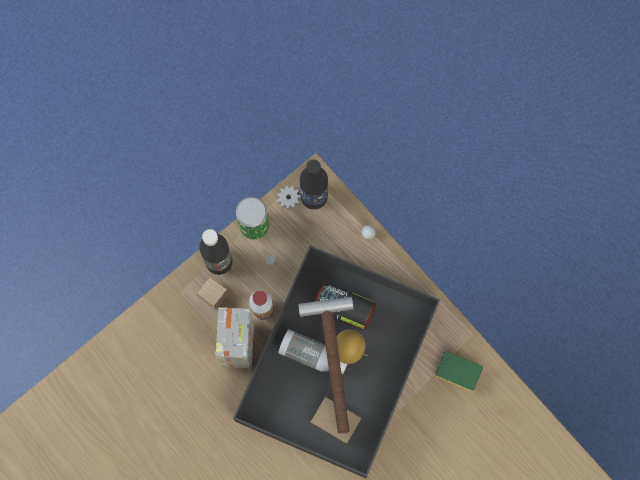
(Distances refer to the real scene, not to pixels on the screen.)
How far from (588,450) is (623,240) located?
629 mm

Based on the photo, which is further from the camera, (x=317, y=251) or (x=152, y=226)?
(x=152, y=226)

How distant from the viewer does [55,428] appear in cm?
264.0

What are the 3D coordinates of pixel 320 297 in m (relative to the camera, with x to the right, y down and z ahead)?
(0.001, 0.122, 2.635)

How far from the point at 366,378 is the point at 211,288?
383mm

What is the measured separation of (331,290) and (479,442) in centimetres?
44.8

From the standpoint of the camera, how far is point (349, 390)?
8.707 ft

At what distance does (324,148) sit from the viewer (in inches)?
147.84

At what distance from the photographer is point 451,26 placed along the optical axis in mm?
3846

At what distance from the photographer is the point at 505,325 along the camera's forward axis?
363.0 cm

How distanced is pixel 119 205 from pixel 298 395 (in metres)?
1.274

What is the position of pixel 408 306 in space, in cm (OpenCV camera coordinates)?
(19.2, 14.4, 269.6)

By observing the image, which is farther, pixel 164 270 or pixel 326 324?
pixel 164 270

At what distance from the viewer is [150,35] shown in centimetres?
384.0

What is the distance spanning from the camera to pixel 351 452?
262.4 cm

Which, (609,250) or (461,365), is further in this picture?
(609,250)

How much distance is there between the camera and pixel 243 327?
2.523 metres
